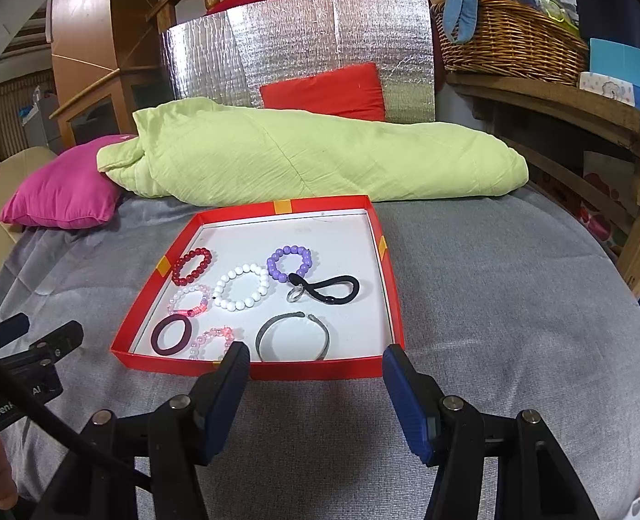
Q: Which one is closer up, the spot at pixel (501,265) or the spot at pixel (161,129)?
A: spot at pixel (501,265)
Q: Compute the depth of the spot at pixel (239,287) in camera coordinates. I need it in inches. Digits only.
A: 11.7
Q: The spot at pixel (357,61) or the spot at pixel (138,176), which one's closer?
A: spot at pixel (138,176)
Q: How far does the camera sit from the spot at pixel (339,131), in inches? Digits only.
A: 17.1
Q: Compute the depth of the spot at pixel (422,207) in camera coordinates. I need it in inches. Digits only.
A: 16.5
